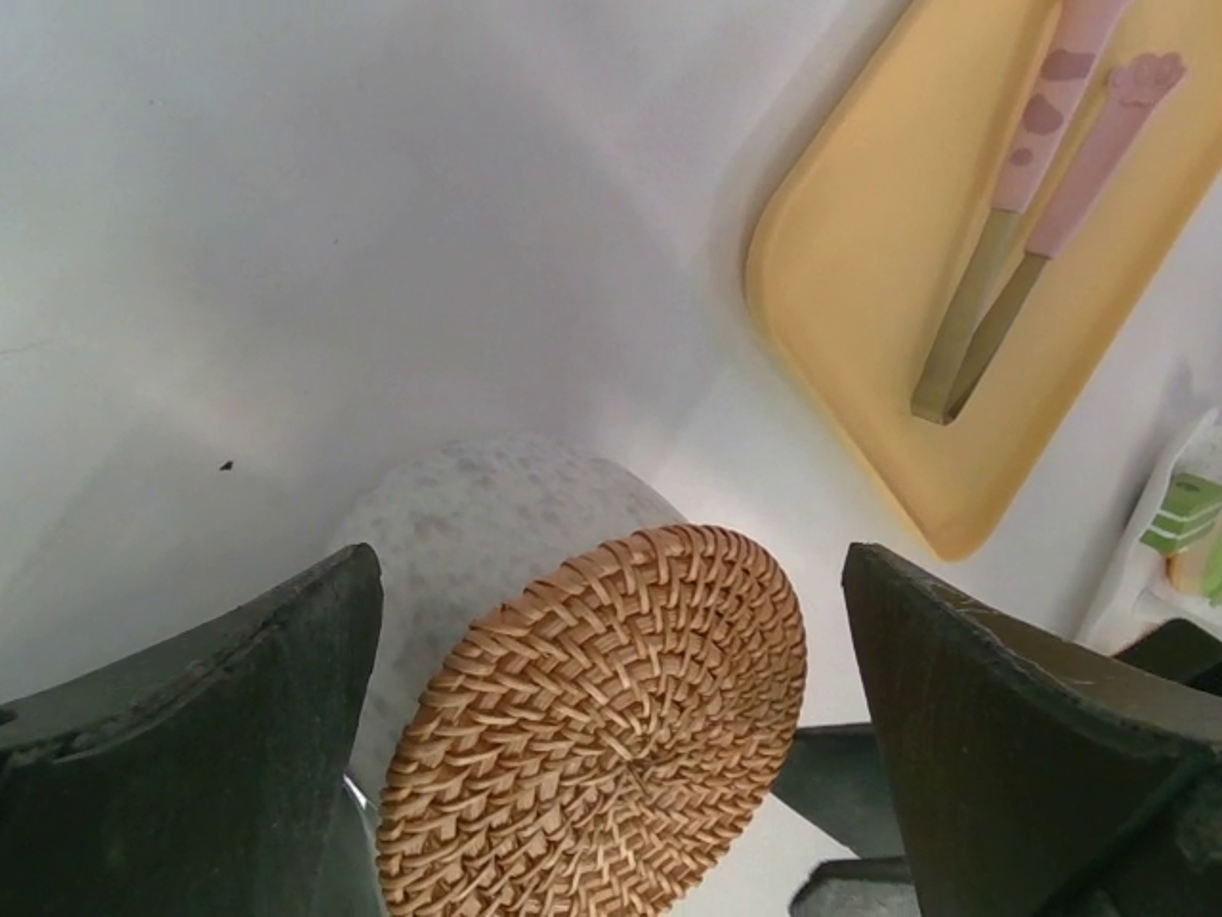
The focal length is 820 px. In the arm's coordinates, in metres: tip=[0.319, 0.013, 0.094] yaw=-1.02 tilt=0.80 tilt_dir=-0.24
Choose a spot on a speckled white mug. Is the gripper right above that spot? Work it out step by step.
Speckled white mug: pixel (495, 507)
Spot straight below the gripper: (612, 559)
Error right in the picture ≈ -0.010 m
Error up in the picture ≈ 0.004 m
Picture right, in the arm's axes = (cos(yaw), sin(yaw)) = (cos(-1.02), sin(-1.02)) = (0.523, -0.852)
Picture up, in the arm's axes = (-sin(yaw), cos(yaw)) = (0.852, 0.523)
Move = error right · picture right + error up · picture up = -0.010 · (0.523, -0.852) + 0.004 · (0.852, 0.523) = (-0.002, 0.011) m
Target = tip + move = (0.319, 0.013) + (-0.002, 0.011) = (0.317, 0.024) m
Length of the move = √((-0.002)² + 0.011²) = 0.011 m
Lined up (within 0.02 m)? 0.011 < 0.02, so yes
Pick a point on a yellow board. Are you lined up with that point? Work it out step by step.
Yellow board: pixel (877, 209)
Spot straight below the gripper: (612, 559)
Error right in the picture ≈ 0.171 m
Error up in the picture ≈ 0.052 m
Picture right, in the arm's axes = (cos(yaw), sin(yaw)) = (cos(-1.02), sin(-1.02)) = (0.523, -0.852)
Picture up, in the arm's axes = (-sin(yaw), cos(yaw)) = (0.852, 0.523)
Move = error right · picture right + error up · picture up = 0.171 · (0.523, -0.852) + 0.052 · (0.852, 0.523) = (0.134, -0.118) m
Target = tip + move = (0.319, 0.013) + (0.134, -0.118) = (0.453, -0.105) m
Length of the move = √(0.134² + (-0.118)²) = 0.179 m
Lined up (within 0.02 m)? 0.179 ≥ 0.02, so no
